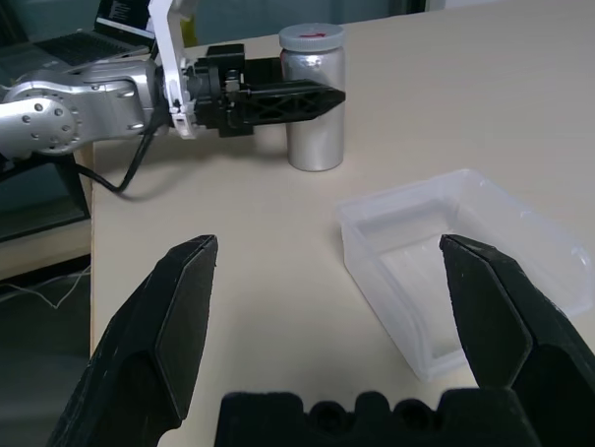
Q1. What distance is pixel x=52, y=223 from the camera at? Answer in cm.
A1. Its depth is about 151.4 cm.

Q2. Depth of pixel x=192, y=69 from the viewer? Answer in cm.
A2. Pixel x=192, y=69 sits about 29.2 cm away.

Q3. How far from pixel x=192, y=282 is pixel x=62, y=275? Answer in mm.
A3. They're about 1592 mm apart.

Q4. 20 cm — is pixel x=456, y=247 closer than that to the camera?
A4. yes

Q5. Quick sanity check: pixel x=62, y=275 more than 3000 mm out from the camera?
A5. no

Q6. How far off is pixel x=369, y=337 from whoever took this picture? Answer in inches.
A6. About 8.4 in from the camera.

